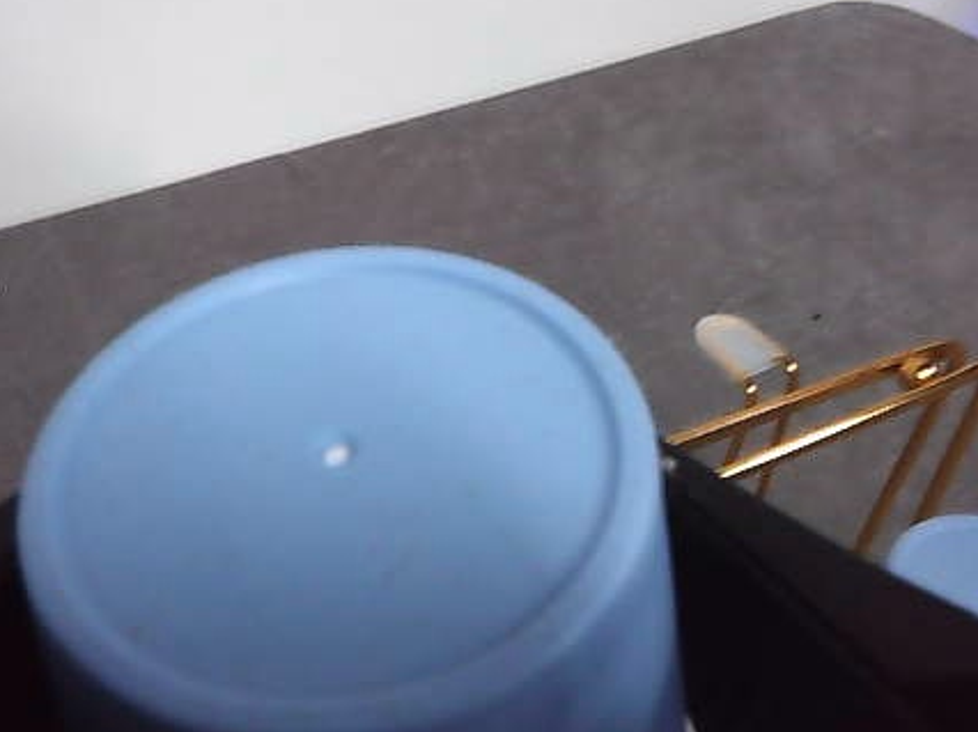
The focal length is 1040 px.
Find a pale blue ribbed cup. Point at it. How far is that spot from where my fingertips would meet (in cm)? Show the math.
Where the fingertips would meet: pixel (374, 470), depth ≈ 13.3 cm
Pale blue ribbed cup: pixel (340, 533), depth ≈ 8.6 cm
Forward = object depth - fingertip depth = 8.6 - 13.3 = -4.7 cm
Right of the fingertips ≈ -0.3 cm
Down from the fingertips ≈ -0.4 cm
Total distance = sqrt(forward^2 + right^2 + down^2) = sqrt((-4.7)^2 + (-0.3)^2 + (-0.4)^2) = 4.7 cm
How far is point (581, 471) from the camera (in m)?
0.09
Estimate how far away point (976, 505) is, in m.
0.46
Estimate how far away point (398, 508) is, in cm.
8.7
